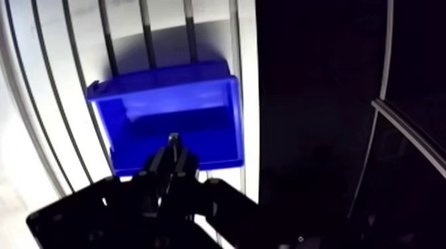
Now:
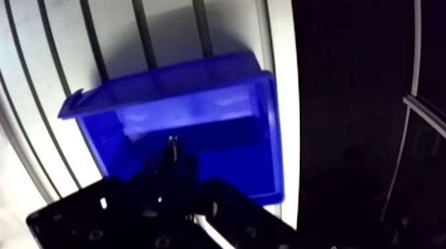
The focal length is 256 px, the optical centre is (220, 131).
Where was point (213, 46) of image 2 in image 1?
[198, 55]
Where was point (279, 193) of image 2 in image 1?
[241, 160]
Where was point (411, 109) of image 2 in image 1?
[379, 112]
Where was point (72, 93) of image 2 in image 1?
[88, 82]
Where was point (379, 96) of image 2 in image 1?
[347, 98]
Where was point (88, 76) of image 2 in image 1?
[102, 71]
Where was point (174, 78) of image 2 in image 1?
[171, 77]
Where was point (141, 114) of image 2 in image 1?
[141, 102]
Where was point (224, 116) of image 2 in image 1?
[202, 106]
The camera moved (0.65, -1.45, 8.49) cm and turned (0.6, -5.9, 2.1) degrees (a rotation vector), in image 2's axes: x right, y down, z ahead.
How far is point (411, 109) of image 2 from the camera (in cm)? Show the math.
Same point in image 1: (379, 112)
Lens distortion: too large to triangulate
Depth by eye ≈ 119.2 cm
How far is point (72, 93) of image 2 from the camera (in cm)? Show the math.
Same point in image 1: (88, 82)
Lens distortion: too large to triangulate
Depth by eye ≈ 22.5 cm
